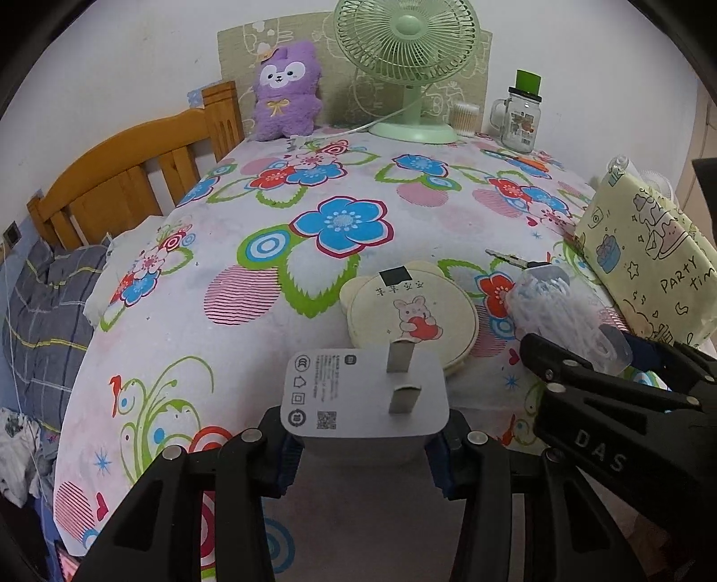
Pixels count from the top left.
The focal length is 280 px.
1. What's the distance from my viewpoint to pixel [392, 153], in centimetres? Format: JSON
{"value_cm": 35.3}
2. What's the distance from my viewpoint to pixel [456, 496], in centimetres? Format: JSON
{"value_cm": 6.2}
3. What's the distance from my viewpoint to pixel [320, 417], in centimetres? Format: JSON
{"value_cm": 7.0}
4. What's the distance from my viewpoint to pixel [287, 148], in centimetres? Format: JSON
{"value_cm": 37.7}
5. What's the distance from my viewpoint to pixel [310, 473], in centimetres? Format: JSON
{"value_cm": 10.5}
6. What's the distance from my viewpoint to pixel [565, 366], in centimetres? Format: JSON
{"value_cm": 9.2}
